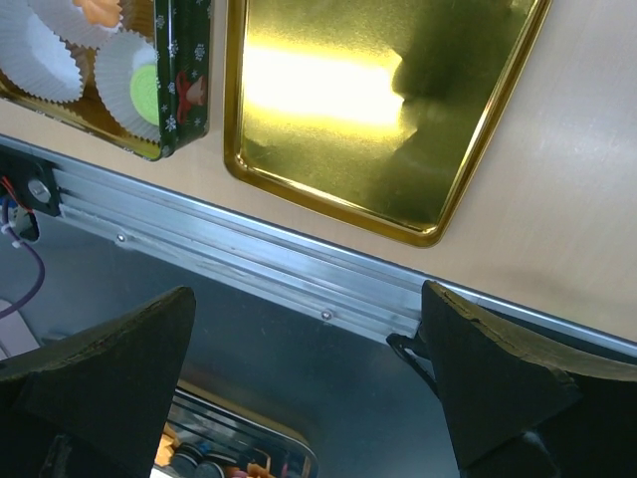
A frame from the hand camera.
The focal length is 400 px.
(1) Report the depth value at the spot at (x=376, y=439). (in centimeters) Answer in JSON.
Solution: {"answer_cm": 44.9}
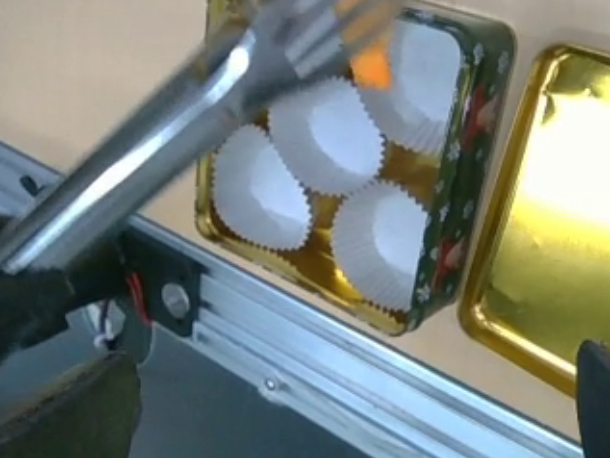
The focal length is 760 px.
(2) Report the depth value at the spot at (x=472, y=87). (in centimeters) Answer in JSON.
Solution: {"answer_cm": 36.1}
